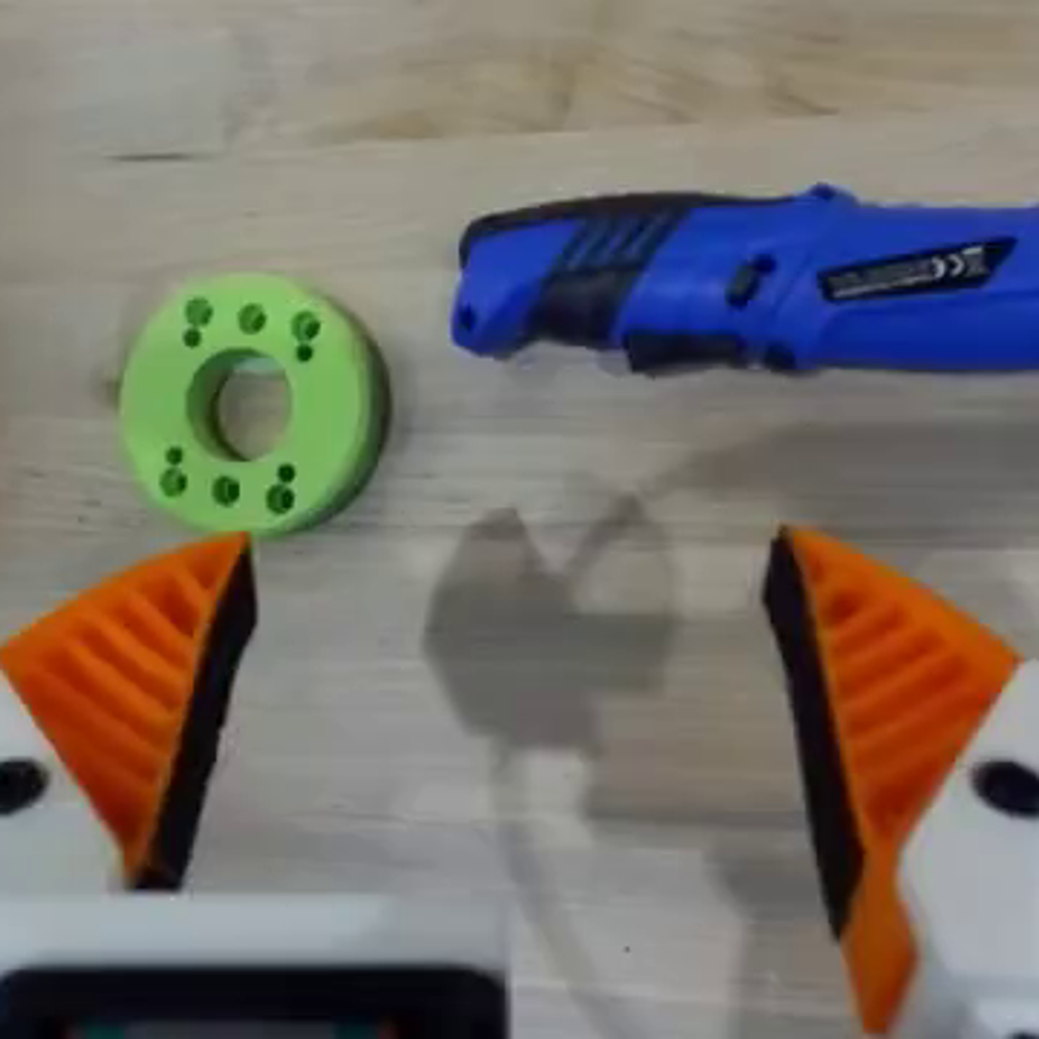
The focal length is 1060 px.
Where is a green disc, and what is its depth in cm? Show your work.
Position in the image: (235, 318)
Endpoints: (119, 404), (385, 404)
Apparent size = 385 - 119 = 266 px
Real size ≈ 9.1 cm
Distance = focal length × real size / apparent size = 1060 × 9.1 / 266 = 36.3 cm
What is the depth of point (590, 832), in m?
0.34
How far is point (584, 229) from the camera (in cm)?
29.9
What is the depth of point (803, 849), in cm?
33.0
